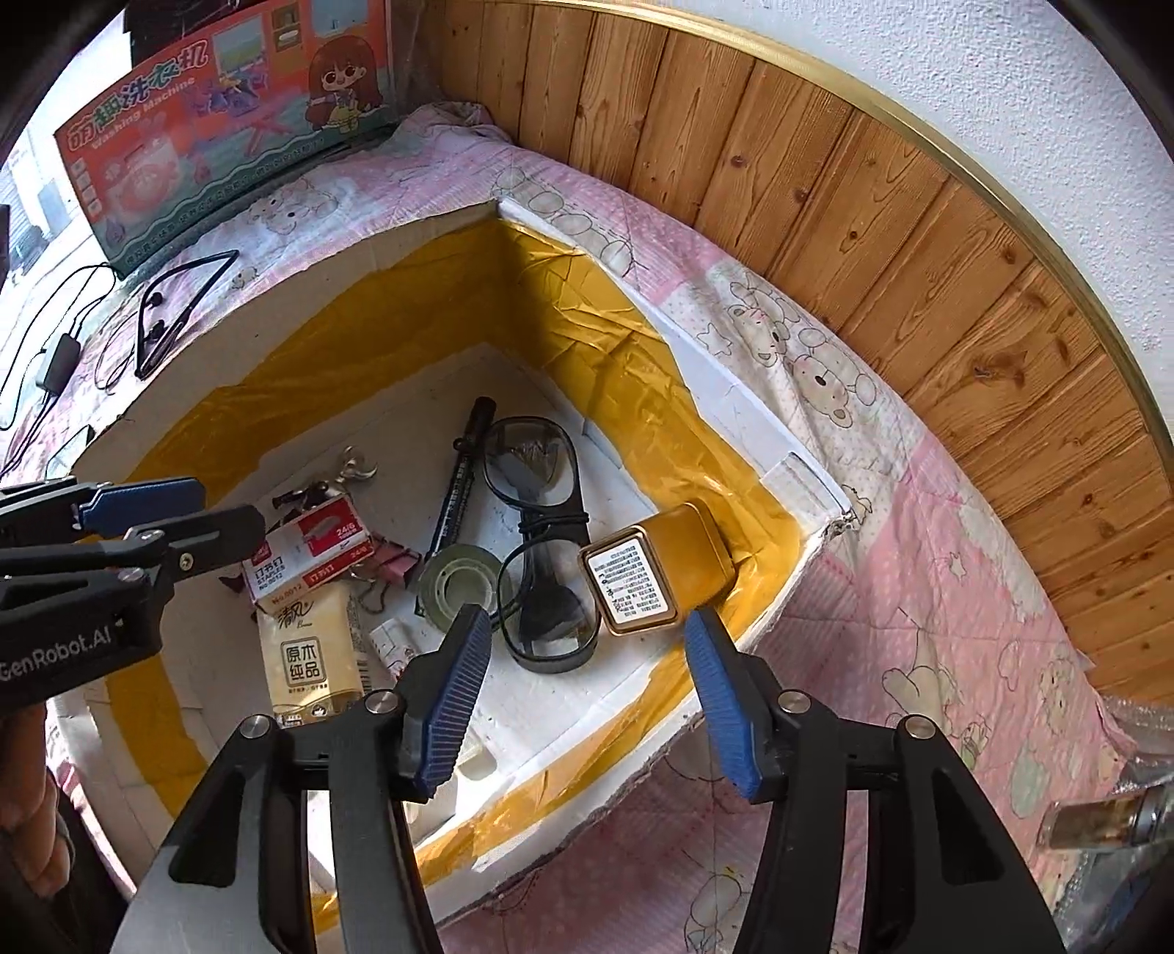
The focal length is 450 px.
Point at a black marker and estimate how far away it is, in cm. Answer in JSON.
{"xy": [458, 478], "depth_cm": 24.0}
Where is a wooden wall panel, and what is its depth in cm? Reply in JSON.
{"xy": [917, 256], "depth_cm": 25.6}
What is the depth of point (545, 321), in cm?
23.1
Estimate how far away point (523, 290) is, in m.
0.23
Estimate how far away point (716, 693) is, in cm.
8.9
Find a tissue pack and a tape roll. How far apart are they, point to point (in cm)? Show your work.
Tissue pack: pixel (309, 660), depth ≈ 17.6 cm
Tape roll: pixel (458, 584), depth ≈ 21.3 cm
Gap in the image plane ≈ 7.7 cm
Depth gap = 21.3 − 17.6 = 3.7 cm
Total distance = √(gap in the image plane² + depth gap²) = √(7.7² + 3.7²) = 8.5 cm
